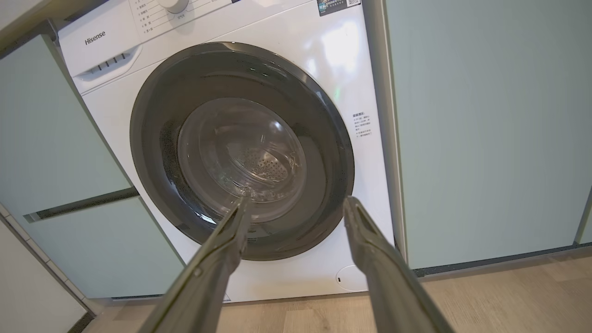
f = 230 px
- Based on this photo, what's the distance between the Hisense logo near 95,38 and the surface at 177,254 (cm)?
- 58 centimetres.
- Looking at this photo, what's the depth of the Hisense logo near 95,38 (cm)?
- 44 centimetres.
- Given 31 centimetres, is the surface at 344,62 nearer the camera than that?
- No.
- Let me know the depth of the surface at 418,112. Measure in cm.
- 45 centimetres.
